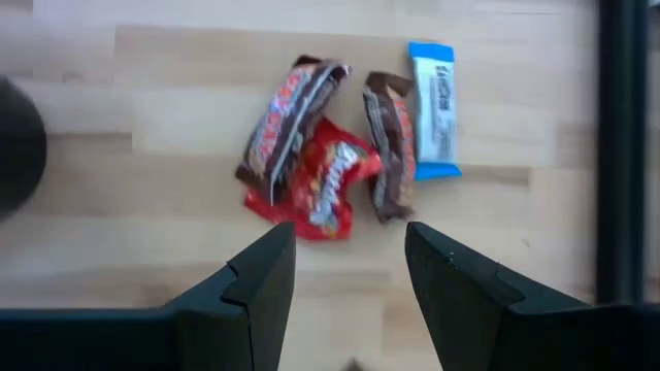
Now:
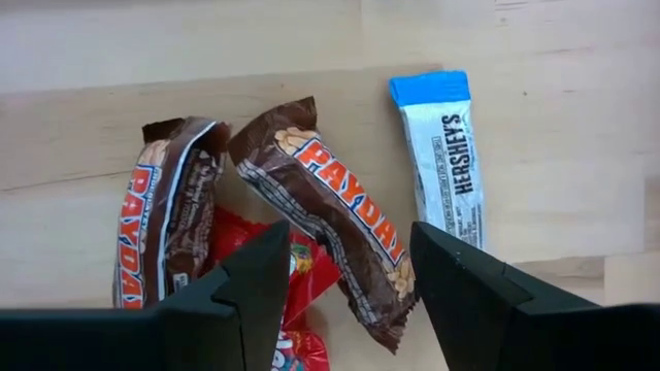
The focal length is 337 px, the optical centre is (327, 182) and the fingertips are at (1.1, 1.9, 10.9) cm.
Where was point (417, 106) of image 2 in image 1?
[423, 58]
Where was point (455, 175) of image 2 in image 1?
[440, 99]
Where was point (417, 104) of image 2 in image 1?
[423, 57]
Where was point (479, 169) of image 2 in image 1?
[454, 100]
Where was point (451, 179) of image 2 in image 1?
[438, 101]
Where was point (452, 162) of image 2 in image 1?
[439, 91]
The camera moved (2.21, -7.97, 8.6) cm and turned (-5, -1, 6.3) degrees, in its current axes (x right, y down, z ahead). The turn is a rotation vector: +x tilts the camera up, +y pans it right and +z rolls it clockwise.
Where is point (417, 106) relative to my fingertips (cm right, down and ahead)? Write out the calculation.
In image 1: (423, 58)
Lens distortion: small
Corrected for the turn = (423, 58) rotated by (5, 1, -6.3) degrees = (417, 12)
Parallax in y = 12 - 106 = -94 px
Pixels from centre = 12 - 182 = -170 px
Depth = (focal length * move down - pixels from centre * move ahead) / parallax = (337 * (-7.97) - (-170) * 8.6) / (-94) = (-2685.89 - (-1462)) / (-94) = -1223.89 / (-94) = 13.0 cm
Right of the camera = (x - centre x) * depth / focal length = (417 - 327) * 13.0 / 337 = 3.5 cm
Down from the camera = (y - centre y) * depth / focal length = (106 - 182) * 13.0 / 337 = -2.9 cm
Offset = (right, down, depth) - fingertips = (3.5, -2.9, 13.0) - (1.1, 1.9, 10.9) = (2.4, -4.8, 2.1) cm
Would closing now pinch that exact spot? no
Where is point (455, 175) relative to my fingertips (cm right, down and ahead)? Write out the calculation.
In image 1: (440, 99)
Lens distortion: small
Corrected for the turn = (440, 99) rotated by (5, 1, -6.3) degrees = (438, 54)
Parallax in y = 54 - 175 = -121 px
Pixels from centre = 54 - 182 = -128 px
Depth = (focal length * move down - pixels from centre * move ahead) / parallax = (337 * (-7.97) - (-128) * 8.6) / (-121) = (-2685.89 - (-1100.8)) / (-121) = -1585.09 / (-121) = 13.1 cm
Right of the camera = (x - centre x) * depth / focal length = (455 - 327) * 13.1 / 337 = 5.0 cm
Down from the camera = (y - centre y) * depth / focal length = (175 - 182) * 13.1 / 337 = -0.3 cm
Offset = (right, down, depth) - fingertips = (5.0, -0.3, 13.1) - (1.1, 1.9, 10.9) = (3.9, -2.2, 2.2) cm
Would closing now pinch that exact spot? no
